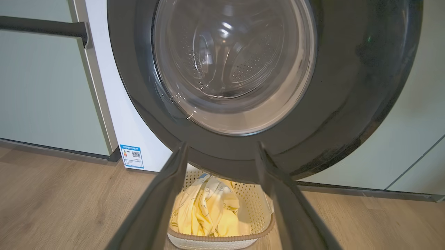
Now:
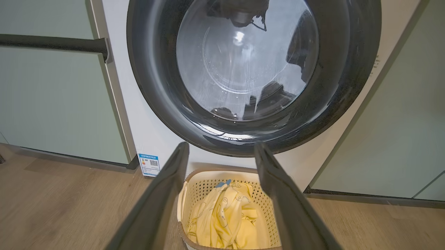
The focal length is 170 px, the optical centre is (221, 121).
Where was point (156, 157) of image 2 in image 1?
[138, 148]
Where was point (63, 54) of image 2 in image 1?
[40, 37]
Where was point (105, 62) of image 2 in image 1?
[85, 47]
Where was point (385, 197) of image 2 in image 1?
[360, 188]
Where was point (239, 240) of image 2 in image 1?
[220, 229]
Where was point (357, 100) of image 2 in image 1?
hidden
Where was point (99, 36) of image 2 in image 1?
[78, 19]
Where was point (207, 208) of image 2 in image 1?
[188, 198]
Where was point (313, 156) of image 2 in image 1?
hidden
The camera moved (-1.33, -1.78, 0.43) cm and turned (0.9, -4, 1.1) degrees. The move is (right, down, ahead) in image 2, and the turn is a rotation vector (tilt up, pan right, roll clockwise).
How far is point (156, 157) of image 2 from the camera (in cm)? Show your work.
Match in image 1: (138, 148)
Lens distortion: small
Without the rotation = (138, 148) rotated by (-0.9, 4, -1.1) degrees = (153, 151)
Disparity in y = 151 - 157 = -6 px, too small to triangulate
Estimated depth ≈ 57.4 cm
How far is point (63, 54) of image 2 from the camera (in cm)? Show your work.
Match in image 1: (40, 37)
Lens distortion: too large to triangulate
Estimated depth ≈ 39.0 cm
